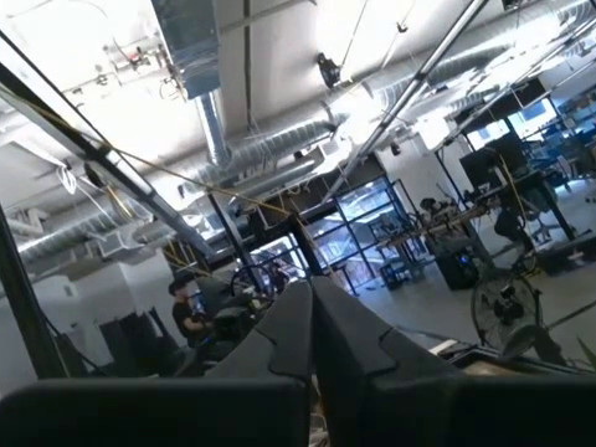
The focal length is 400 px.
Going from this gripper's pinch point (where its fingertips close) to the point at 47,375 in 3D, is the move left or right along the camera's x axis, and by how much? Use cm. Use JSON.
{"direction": "left", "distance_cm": 42.9}

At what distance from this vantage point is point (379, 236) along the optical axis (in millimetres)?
4484

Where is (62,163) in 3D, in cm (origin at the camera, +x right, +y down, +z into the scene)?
(-182.4, -46.7, 299.5)

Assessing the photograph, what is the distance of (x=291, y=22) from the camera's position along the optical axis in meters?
2.842

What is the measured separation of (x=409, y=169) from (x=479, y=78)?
4.052 ft

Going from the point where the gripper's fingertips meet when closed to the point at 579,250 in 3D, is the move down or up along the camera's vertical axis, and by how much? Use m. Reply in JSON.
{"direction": "down", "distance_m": 0.203}

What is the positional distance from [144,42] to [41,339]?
2203 millimetres

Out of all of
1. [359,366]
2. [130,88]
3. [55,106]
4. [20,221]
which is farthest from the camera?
[20,221]

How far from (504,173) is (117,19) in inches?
136.95

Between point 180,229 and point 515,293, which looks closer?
point 515,293

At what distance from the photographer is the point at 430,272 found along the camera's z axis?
4.347 meters

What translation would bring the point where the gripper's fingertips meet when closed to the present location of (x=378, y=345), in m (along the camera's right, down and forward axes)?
(0.010, 0.002, -0.041)

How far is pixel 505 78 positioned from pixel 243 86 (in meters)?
3.177

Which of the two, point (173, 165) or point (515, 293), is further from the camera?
point (173, 165)

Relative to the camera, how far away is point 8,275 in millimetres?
653

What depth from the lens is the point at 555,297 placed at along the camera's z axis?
2995 mm

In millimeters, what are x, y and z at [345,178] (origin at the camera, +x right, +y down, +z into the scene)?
(541, -523, 4700)

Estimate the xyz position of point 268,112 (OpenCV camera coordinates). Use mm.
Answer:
(-279, -1040, 3765)

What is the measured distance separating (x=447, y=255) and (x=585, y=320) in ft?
5.079

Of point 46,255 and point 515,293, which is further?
point 46,255

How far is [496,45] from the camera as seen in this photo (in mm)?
4076

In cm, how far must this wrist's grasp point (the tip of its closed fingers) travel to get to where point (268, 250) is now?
341.5

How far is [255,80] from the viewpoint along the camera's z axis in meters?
3.252

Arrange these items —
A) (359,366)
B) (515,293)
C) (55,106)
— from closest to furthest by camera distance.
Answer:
(359,366)
(55,106)
(515,293)

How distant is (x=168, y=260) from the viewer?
14.166 ft

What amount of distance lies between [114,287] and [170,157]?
1546 millimetres

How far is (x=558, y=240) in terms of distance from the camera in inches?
146.63
